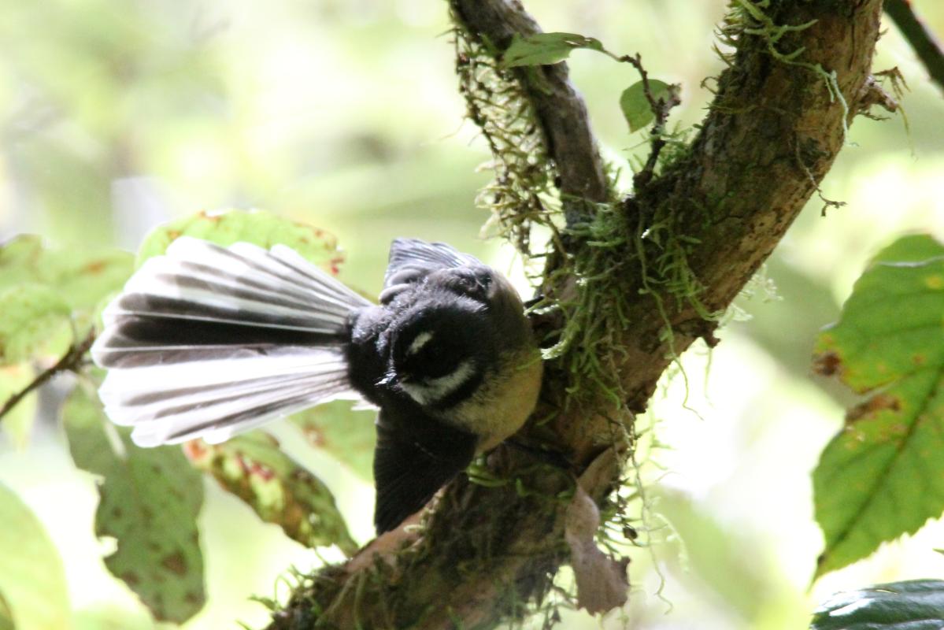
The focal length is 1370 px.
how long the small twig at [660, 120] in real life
About 32 mm
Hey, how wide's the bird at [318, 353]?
About 73 mm
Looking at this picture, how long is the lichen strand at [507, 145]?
About 67 mm
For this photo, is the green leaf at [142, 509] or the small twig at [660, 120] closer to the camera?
The small twig
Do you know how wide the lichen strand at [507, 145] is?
About 15 mm
